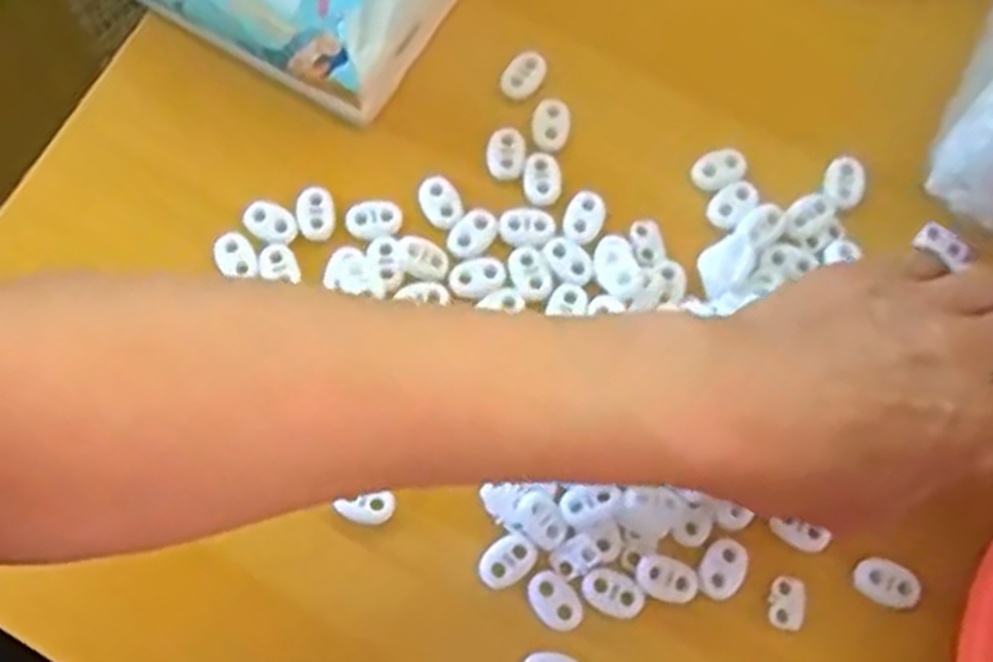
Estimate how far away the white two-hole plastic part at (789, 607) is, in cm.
37.4
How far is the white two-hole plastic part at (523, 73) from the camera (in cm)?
43.5
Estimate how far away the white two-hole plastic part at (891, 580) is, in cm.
37.4
